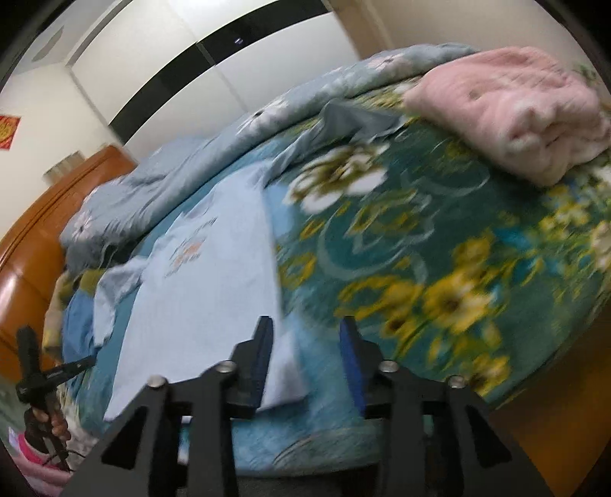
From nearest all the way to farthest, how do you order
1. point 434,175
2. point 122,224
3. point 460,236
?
1. point 460,236
2. point 434,175
3. point 122,224

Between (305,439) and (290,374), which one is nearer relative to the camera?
(305,439)

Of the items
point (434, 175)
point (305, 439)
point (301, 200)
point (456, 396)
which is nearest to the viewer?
point (456, 396)

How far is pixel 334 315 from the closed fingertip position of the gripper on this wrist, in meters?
0.043

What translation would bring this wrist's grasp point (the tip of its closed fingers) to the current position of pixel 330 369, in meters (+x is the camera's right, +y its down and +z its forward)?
(0.016, 0.034, 0.015)

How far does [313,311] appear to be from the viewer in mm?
178

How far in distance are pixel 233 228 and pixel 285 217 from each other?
0.332ft

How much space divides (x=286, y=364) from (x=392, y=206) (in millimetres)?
161

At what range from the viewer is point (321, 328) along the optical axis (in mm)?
166

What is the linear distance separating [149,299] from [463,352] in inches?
17.13

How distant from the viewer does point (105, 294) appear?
1.428ft

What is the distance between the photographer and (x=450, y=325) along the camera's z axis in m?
0.122

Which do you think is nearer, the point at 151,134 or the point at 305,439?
the point at 305,439

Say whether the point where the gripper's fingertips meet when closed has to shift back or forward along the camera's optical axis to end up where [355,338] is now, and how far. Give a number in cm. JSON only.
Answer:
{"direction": "back", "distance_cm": 3.2}

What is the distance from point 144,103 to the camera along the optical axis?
4.092 ft

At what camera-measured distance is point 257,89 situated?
1425mm

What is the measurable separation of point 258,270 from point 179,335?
12.4 centimetres

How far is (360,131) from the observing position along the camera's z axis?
0.303 m

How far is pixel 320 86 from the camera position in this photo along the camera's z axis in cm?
53.9

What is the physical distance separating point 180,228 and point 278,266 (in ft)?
1.271

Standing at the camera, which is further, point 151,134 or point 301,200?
point 151,134

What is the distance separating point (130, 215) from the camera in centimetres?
72.1

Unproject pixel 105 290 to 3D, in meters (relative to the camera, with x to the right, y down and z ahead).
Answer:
(-0.513, 0.070, 0.440)

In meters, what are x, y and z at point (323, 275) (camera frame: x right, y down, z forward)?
(0.016, 0.010, 0.194)

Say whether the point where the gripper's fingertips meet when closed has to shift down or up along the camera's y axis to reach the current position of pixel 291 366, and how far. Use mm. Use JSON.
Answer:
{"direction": "down", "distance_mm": 38}

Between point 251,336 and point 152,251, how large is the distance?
461 mm

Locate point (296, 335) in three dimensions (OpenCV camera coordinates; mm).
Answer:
(-6, 55, 173)
